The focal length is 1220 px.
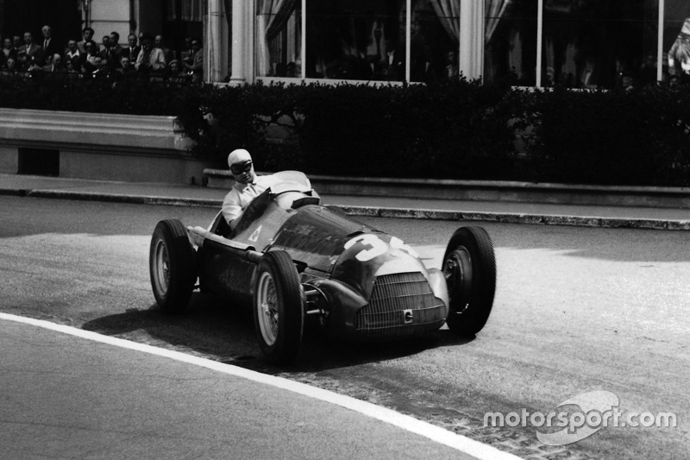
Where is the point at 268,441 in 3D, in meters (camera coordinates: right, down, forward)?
(-0.40, 1.10, 6.36)

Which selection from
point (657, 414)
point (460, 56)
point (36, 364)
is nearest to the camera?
point (657, 414)

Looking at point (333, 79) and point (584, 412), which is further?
point (333, 79)

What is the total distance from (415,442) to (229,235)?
12.9 ft

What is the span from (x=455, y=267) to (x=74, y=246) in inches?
227

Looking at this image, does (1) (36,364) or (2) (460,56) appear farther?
(2) (460,56)

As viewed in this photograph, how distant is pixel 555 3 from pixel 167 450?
50.1 ft

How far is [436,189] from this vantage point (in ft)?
61.7

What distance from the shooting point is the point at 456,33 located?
20.7 meters

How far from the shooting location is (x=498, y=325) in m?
9.33

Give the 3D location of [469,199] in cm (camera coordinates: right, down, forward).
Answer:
(188, -46, 1845)

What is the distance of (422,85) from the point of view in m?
19.3

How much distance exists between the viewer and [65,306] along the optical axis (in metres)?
10.2

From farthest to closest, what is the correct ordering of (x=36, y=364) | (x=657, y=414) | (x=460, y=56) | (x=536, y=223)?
1. (x=460, y=56)
2. (x=536, y=223)
3. (x=36, y=364)
4. (x=657, y=414)

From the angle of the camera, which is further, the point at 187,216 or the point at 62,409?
the point at 187,216

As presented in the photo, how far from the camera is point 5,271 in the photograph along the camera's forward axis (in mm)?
11836

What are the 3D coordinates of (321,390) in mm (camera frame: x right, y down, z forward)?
(-144, 976, 7426)

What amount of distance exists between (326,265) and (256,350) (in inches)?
31.0

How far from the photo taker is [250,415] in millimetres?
6855

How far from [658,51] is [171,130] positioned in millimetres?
8183

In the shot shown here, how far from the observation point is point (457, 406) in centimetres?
702

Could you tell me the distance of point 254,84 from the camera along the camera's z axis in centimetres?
2066

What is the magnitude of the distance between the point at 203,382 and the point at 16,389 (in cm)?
114
